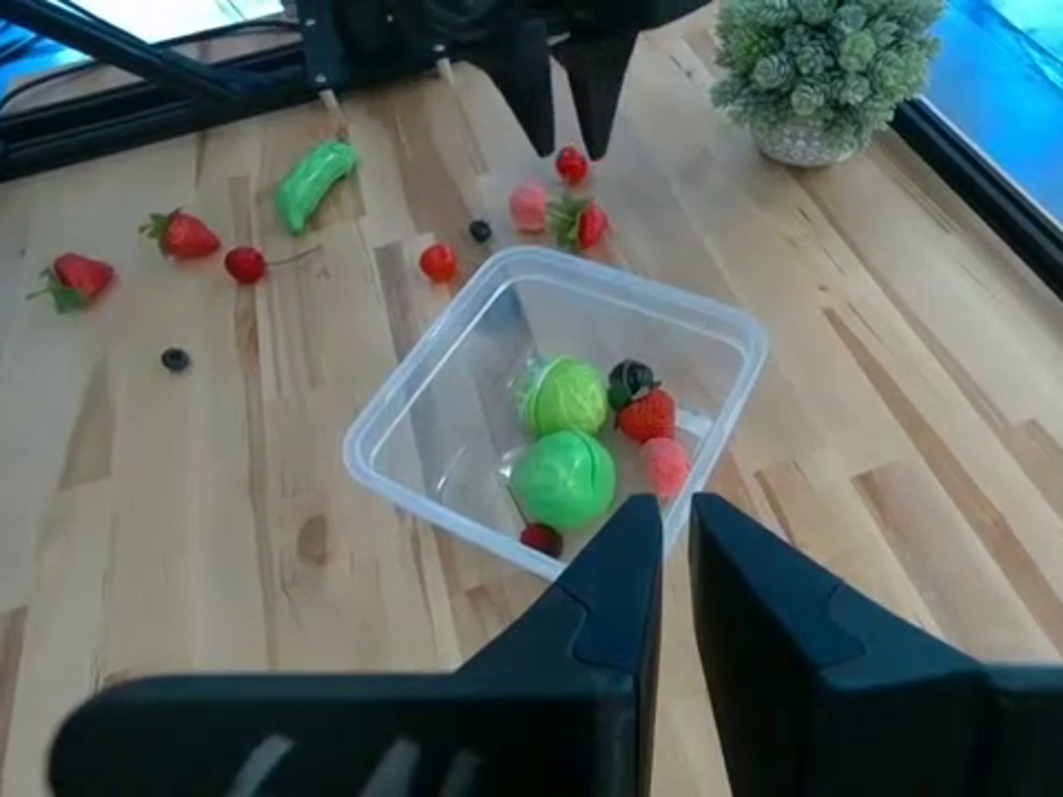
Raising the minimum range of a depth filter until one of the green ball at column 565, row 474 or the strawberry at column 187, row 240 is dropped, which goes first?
The green ball.
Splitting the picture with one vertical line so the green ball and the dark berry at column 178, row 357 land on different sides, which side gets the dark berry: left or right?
Left.
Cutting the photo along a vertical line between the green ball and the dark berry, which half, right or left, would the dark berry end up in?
Left.
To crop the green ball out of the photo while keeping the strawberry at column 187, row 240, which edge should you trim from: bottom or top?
Bottom.
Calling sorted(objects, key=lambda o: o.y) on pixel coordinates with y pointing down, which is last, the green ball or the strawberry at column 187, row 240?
The green ball.
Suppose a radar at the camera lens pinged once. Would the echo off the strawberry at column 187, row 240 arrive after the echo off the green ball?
Yes.
